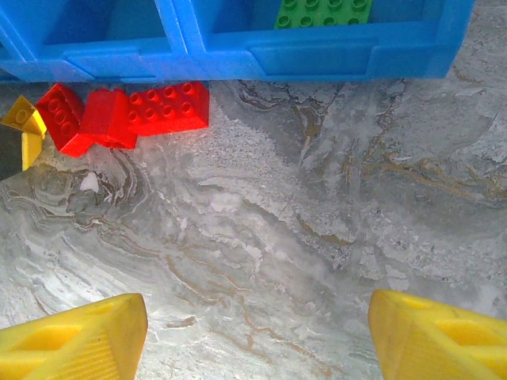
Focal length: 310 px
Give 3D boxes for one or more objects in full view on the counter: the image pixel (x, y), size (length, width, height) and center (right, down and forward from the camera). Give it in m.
1. red toy brick: [184, 107]; [0.064, 0.031, 0.024]; [-0.067, -0.062, 0.248] m
2. red toy brick: [104, 120]; [0.042, 0.033, 0.032]; [-0.116, -0.057, 0.259] m

